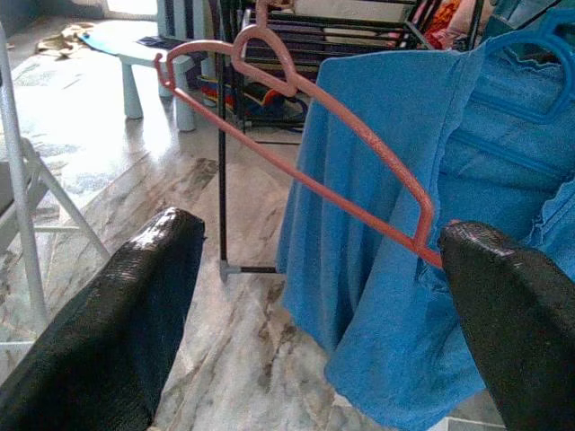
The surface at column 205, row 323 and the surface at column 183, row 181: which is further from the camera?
the surface at column 183, row 181
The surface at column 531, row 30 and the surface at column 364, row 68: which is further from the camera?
the surface at column 364, row 68
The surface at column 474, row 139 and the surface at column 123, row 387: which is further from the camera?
the surface at column 474, row 139
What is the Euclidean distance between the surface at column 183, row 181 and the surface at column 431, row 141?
1.067 m
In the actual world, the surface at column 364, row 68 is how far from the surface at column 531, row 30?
0.141 m
